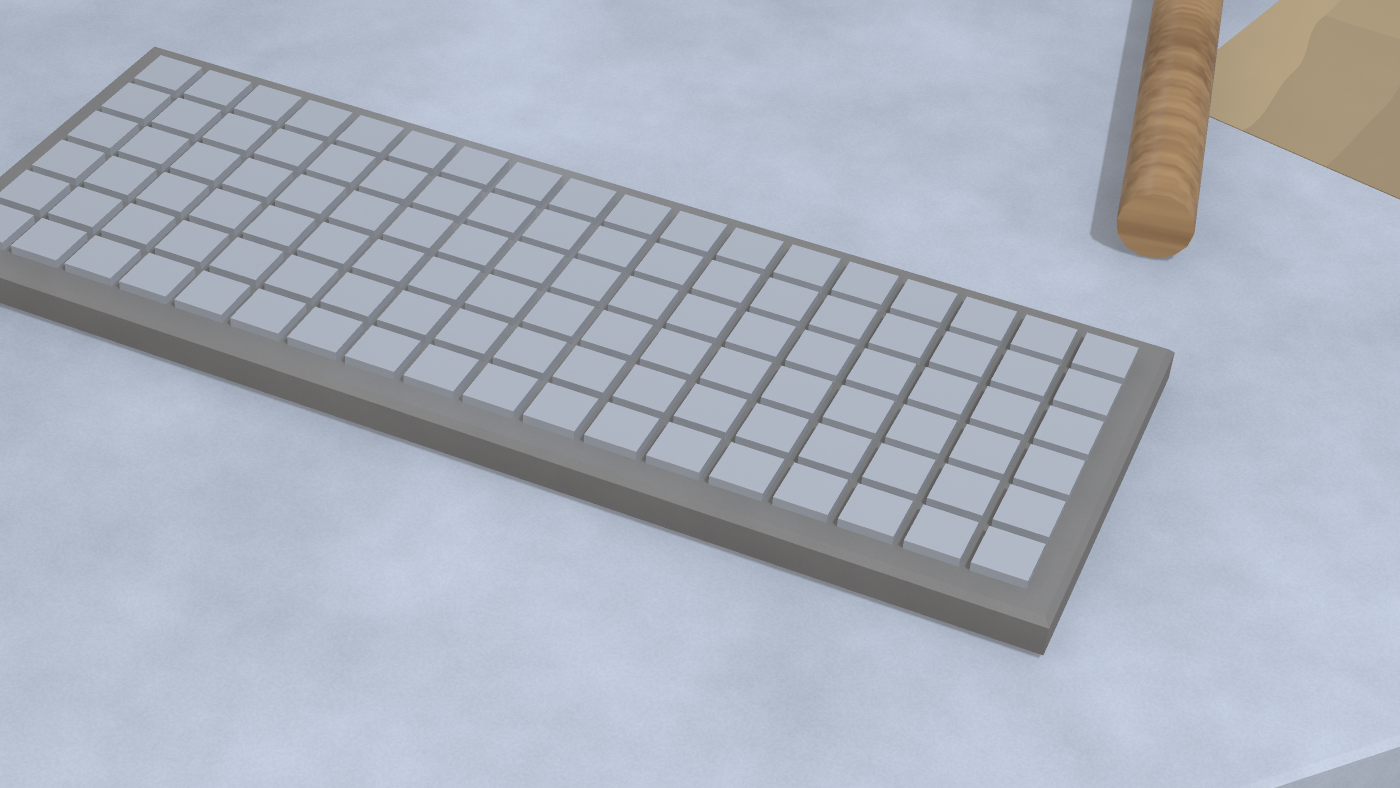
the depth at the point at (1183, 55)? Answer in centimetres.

84.3cm

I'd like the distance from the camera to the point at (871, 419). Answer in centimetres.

69.6cm

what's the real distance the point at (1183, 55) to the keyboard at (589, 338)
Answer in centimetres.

25.5cm

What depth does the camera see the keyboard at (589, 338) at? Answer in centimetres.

71.7cm

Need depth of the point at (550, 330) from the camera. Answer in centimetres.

71.9cm

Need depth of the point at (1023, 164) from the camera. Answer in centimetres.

83.1cm

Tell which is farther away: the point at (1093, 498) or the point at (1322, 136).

the point at (1322, 136)

